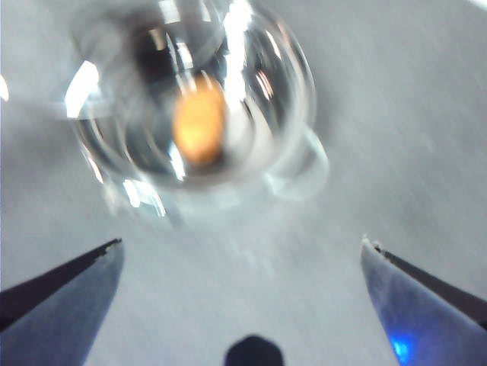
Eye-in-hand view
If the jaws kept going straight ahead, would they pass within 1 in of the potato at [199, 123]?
No
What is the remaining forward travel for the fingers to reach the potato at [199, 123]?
26.5 cm
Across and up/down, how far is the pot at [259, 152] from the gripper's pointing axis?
1.3 cm right, 5.0 cm down
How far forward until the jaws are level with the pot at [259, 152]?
30.1 cm
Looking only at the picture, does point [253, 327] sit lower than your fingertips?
Yes
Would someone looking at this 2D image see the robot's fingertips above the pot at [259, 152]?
No
